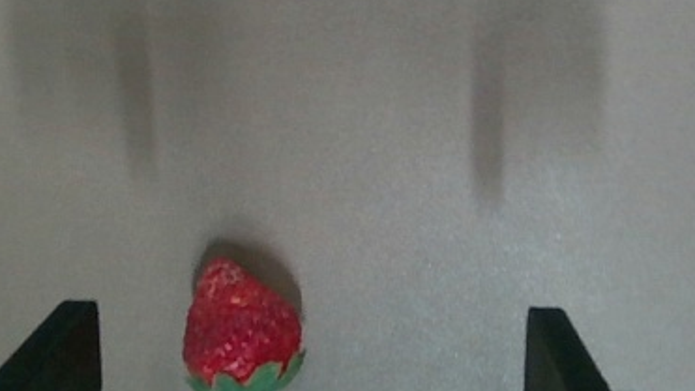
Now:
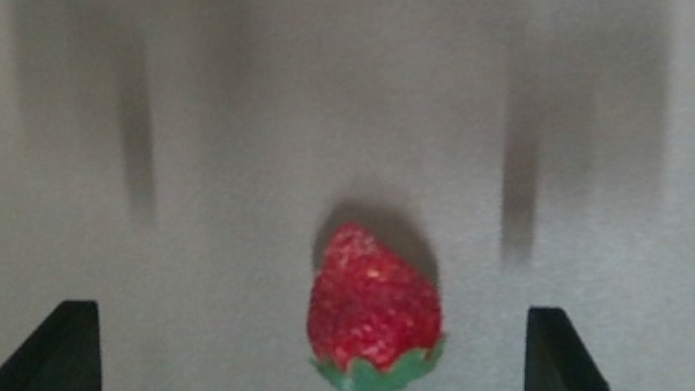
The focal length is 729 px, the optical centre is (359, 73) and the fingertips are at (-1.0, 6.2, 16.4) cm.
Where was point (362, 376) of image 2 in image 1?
[225, 389]
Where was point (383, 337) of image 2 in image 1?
[242, 354]
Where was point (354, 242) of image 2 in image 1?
[222, 273]
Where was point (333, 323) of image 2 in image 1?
[200, 345]
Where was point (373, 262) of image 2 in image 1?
[237, 290]
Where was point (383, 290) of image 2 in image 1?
[242, 314]
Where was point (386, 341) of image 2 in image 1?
[245, 357]
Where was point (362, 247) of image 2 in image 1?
[228, 278]
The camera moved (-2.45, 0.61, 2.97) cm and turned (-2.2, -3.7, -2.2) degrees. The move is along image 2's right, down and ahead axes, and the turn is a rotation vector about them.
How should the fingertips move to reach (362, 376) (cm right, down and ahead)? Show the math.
In image 1: (225, 389)
Lens distortion: small
With the camera's turn undone = (225, 389) rotated by (2.2, 3.7, 2.2) degrees = (264, 349)
Disparity in x = 264 - 362 = -98 px
Pixels from centre = 264 - 359 = -95 px
Depth = (focal length × move right - pixels from centre × move ahead) / disparity = (729 × (-2.45) - (-95) × 2.97) / (-98) = (-1786.05 - (-282.15)) / (-98) = -1503.9 / (-98) = 15.3 cm
Right of the camera = (x - centre x) × depth / focal length = (362 - 359) × 15.3 / 729 = 0.1 cm
Down from the camera = (y - centre y) × depth / focal length = (376 - 73) × 15.3 / 729 = 6.4 cm
From the fingertips = (right, down, depth) - fingertips = (0.1, 6.4, 15.3) - (-1.0, 6.2, 16.4) = (1.1, 0.2, -1.1) cm
Would the fingertips close on that exact spot? yes
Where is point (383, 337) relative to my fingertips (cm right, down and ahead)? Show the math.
In image 1: (242, 354)
Lens distortion: small
With the camera's turn undone = (242, 354) rotated by (2.2, 3.7, 2.2) degrees = (281, 316)
Disparity in x = 281 - 383 = -102 px
Pixels from centre = 281 - 359 = -78 px
Depth = (focal length × move right - pixels from centre × move ahead) / disparity = (729 × (-2.45) - (-78) × 2.97) / (-102) = (-1786.05 - (-231.66)) / (-102) = -1554.39 / (-102) = 15.2 cm
Right of the camera = (x - centre x) × depth / focal length = (383 - 359) × 15.2 / 729 = 0.5 cm
Down from the camera = (y - centre y) × depth / focal length = (337 - 73) × 15.2 / 729 = 5.5 cm
From the fingertips = (right, down, depth) - fingertips = (0.5, 5.5, 15.2) - (-1.0, 6.2, 16.4) = (1.5, -0.7, -1.2) cm
Would the fingertips close on that exact spot? yes
